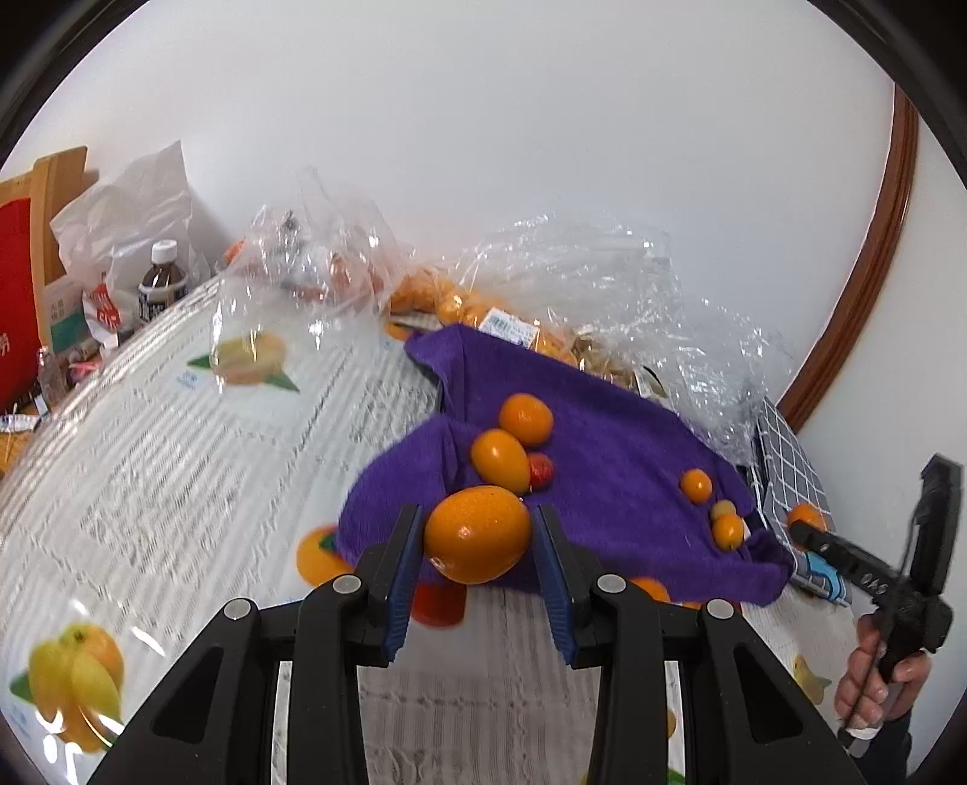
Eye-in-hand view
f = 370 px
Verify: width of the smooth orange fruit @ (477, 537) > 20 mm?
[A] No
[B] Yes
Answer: B
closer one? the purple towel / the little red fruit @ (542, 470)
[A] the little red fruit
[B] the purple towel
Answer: A
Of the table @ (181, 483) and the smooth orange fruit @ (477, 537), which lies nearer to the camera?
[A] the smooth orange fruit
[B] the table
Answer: A
